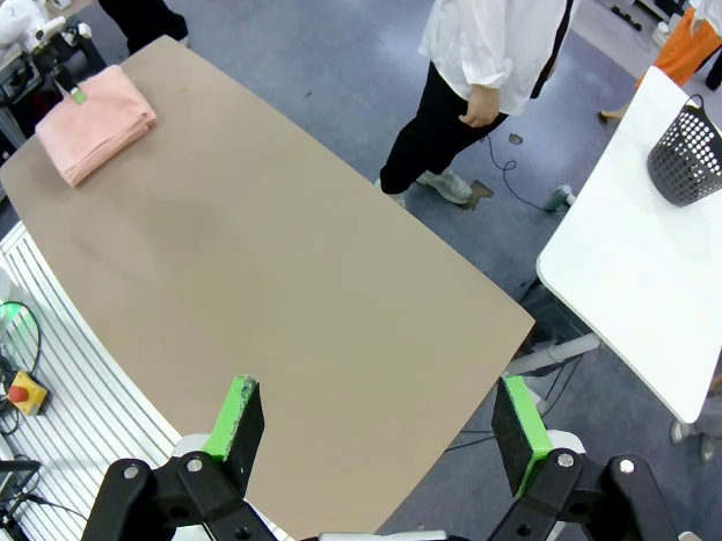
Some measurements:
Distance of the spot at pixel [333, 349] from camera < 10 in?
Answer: no
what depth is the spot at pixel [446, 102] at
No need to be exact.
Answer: 42 in
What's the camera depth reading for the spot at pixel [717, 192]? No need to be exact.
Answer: 40 in
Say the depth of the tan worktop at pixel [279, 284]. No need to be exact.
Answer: 30 in
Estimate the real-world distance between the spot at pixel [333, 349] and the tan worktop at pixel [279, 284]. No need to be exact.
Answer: 6 in
